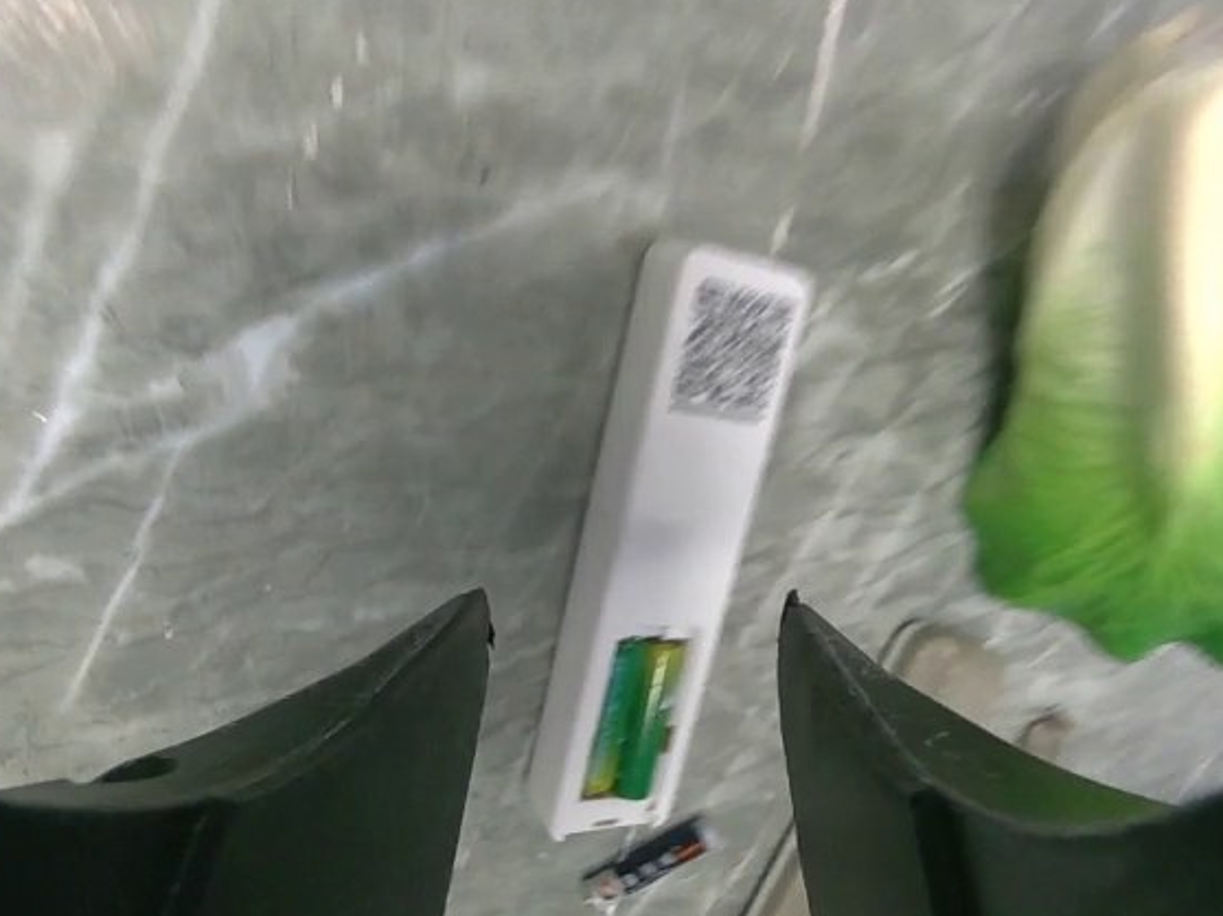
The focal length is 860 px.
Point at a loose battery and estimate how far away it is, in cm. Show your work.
Pixel: (645, 862)
Edges: (585, 896), (706, 828)
Size in the image = √((706 − 585)² + (896 − 828)²) = 139 px
Physical size ≈ 4.2 cm
Distance from the camera = focal length × physical size ÷ size in the image = 860 × 4.2 ÷ 139 = 26.0 cm
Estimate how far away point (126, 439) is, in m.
0.159
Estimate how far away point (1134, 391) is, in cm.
20.9
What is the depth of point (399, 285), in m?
0.173
